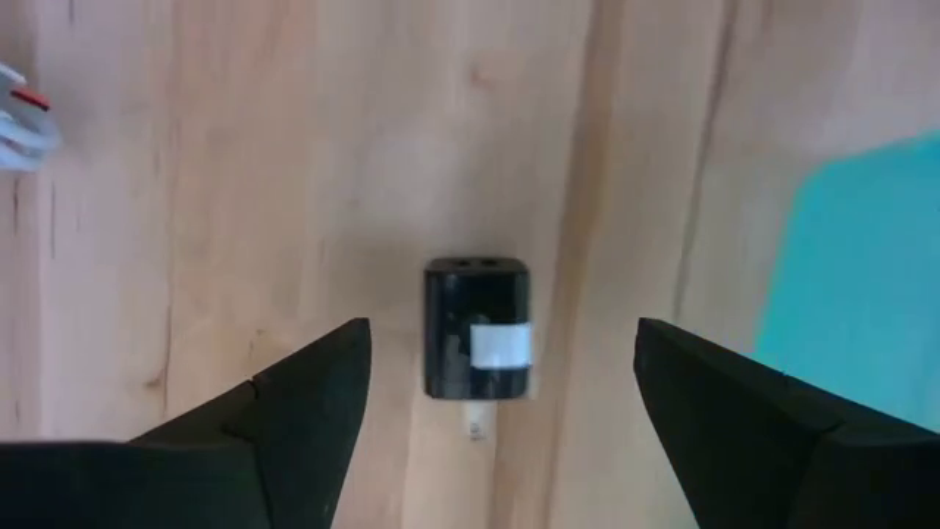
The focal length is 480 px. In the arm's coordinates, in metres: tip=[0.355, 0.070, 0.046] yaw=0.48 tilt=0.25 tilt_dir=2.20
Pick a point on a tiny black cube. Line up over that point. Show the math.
Tiny black cube: pixel (475, 331)
Where the gripper would land: (508, 317)
Error right in the image ≈ -0.009 m
Error up in the image ≈ -0.003 m
Image right, in the arm's axes = (cos(yaw), sin(yaw)) = (cos(0.48), sin(0.48)) = (0.887, 0.462)
Image up, in the arm's axes = (-sin(yaw), cos(yaw)) = (-0.462, 0.887)
Move = error right · image right + error up · image up = -0.009 · (0.887, 0.462) + (-0.003) · (-0.462, 0.887) = (-0.007, -0.007) m
New position = tip + move = (0.355, 0.070) + (-0.007, -0.007) = (0.348, 0.063) m
Length of the move = √((-0.007)² + (-0.007)²) = 0.010 m
Lined up before moving (within 0.02 m)? 0.010 < 0.02, so yes
